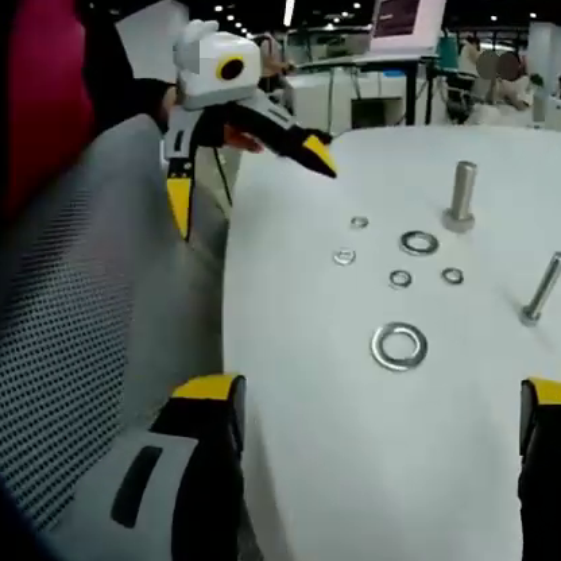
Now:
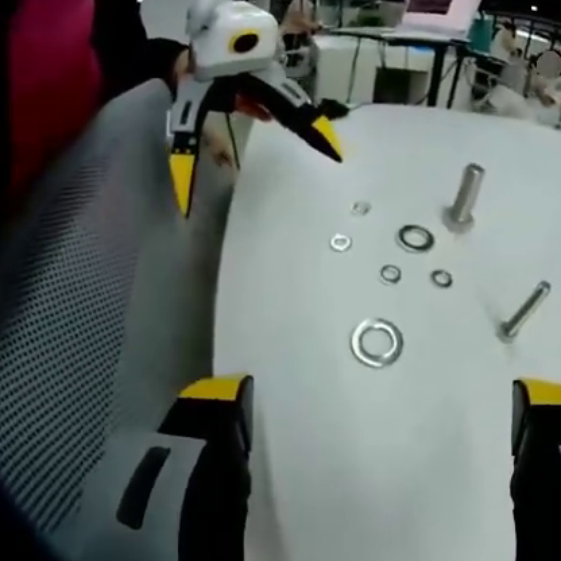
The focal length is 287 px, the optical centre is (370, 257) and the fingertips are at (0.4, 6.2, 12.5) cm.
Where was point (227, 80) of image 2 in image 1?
[216, 109]
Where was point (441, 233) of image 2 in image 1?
[444, 235]
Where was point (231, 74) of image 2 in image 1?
[219, 103]
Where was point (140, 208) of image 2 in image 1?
[137, 237]
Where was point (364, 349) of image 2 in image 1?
[386, 354]
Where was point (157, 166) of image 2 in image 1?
[152, 197]
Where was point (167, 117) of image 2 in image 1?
[161, 146]
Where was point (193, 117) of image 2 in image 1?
[186, 145]
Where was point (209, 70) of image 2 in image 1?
[198, 100]
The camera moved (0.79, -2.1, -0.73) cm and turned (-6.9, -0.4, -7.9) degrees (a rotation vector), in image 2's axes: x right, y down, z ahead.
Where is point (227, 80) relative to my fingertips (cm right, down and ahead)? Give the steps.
In image 1: (216, 109)
Lens distortion: large, but it mostly cancels out here
With the camera's turn undone = (216, 109) rotated by (6.9, 0.4, 7.9) degrees = (232, 41)
Disparity in y = 41 - 80 = -39 px
Pixels from centre = 41 - 257 = -216 px
Depth = (focal length × move down - pixels from centre × move ahead) / disparity = (287 × (-2.1) - (-216) × (-0.73)) / (-39) = (-602.7 - 157.68) / (-39) = -760.38 / (-39) = 19.5 cm
Right of the camera ≈ -12.7 cm
Down from the camera ≈ -15.7 cm
Offset = (right, down, depth) - fingertips = (-12.7, -15.7, 19.5) - (0.4, 6.2, 12.5) = (-13.1, -21.9, 7.0) cm
Would closing now pinch that exact spot? no
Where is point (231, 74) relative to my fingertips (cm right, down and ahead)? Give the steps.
In image 1: (219, 103)
Lens distortion: large, but it mostly cancels out here
With the camera's turn undone = (219, 103) rotated by (6.9, 0.4, 7.9) degrees = (236, 34)
Disparity in y = 34 - 74 = -40 px
Pixels from centre = 34 - 257 = -223 px
Depth = (focal length × move down - pixels from centre × move ahead) / disparity = (287 × (-2.1) - (-223) × (-0.73)) / (-40) = (-602.7 - 162.79) / (-40) = -765.49 / (-40) = 19.1 cm
Right of the camera ≈ -12.2 cm
Down from the camera ≈ -16.0 cm
Offset = (right, down, depth) - fingertips = (-12.2, -16.0, 19.1) - (0.4, 6.2, 12.5) = (-12.6, -22.2, 6.6) cm
Would closing now pinch that exact spot? no
